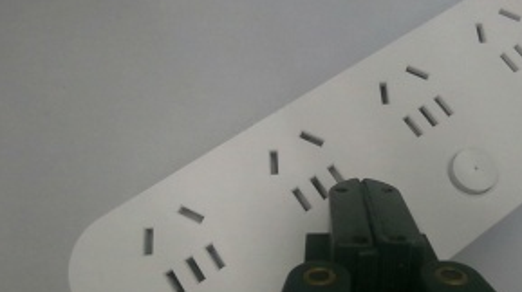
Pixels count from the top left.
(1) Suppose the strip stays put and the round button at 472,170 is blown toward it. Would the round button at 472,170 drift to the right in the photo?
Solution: no
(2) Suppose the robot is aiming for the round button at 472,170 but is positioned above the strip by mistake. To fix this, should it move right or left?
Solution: right
